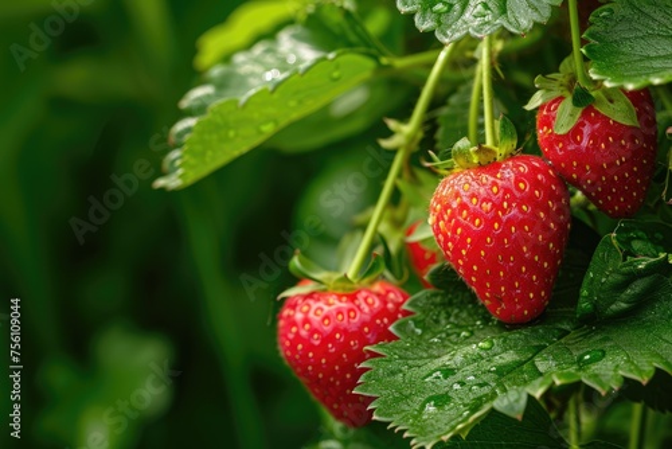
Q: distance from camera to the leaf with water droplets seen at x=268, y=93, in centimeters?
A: The camera is 41.6 cm from the leaf with water droplets seen at x=268, y=93.
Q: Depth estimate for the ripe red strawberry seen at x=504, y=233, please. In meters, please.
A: Somewhere near 0.362 m.
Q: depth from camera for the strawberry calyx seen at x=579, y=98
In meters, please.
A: Around 0.349 m.
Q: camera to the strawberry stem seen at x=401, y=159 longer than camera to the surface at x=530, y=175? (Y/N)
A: Y
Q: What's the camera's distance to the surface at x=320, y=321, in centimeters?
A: It's roughly 40.8 cm from the lens.
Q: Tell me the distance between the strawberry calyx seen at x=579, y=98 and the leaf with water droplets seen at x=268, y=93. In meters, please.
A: I get 0.098 m.
